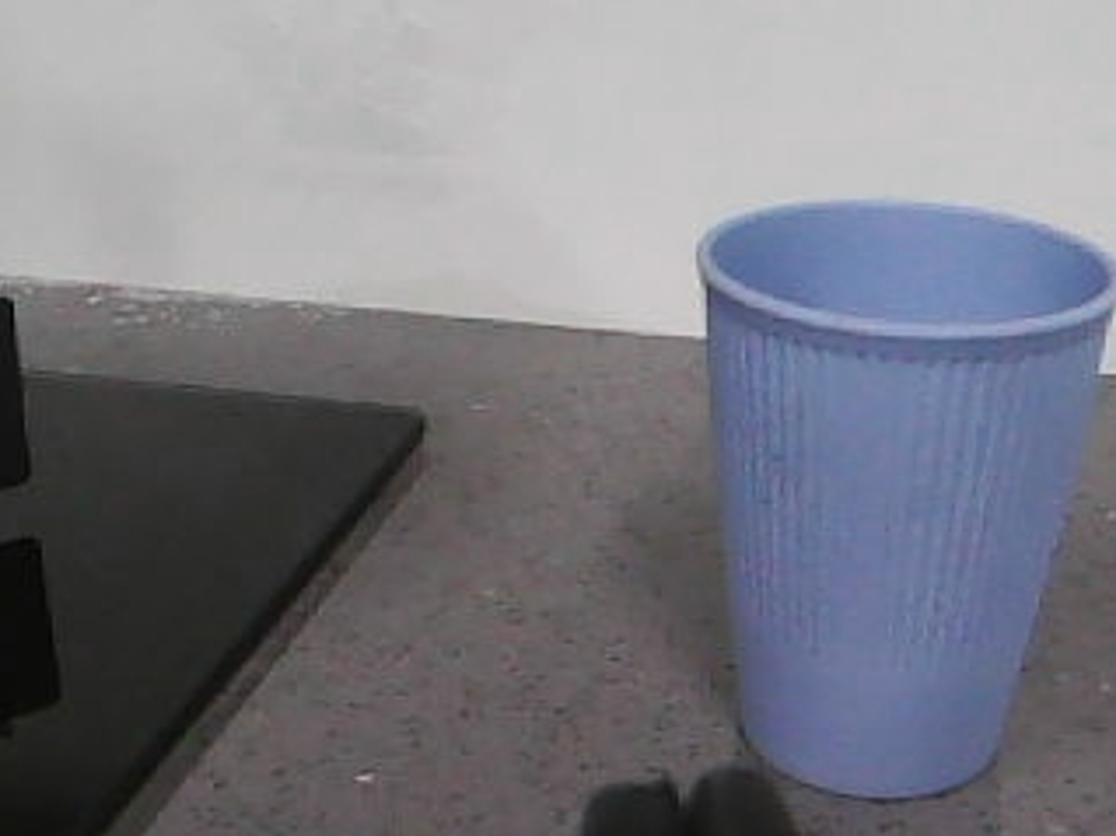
Question: The pale blue ribbed cup, length end to end?
Answer: 12.2 cm

Question: Across, is the pale blue ribbed cup bigger than 8.9 cm? True or false?
Answer: false

